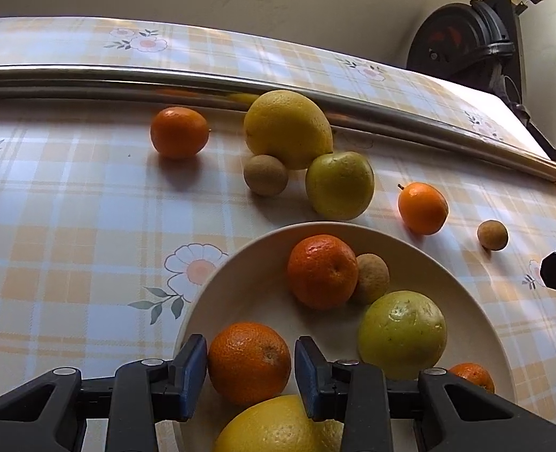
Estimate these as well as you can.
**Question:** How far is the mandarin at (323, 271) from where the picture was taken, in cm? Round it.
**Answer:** 20

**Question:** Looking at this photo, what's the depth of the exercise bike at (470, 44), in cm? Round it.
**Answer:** 111

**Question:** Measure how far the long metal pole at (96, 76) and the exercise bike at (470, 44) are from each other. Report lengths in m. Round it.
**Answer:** 1.24

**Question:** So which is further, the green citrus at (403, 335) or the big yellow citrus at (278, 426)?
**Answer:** green citrus

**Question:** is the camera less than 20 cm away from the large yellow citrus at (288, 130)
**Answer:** nope

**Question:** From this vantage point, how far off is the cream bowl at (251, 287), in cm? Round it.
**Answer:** 20

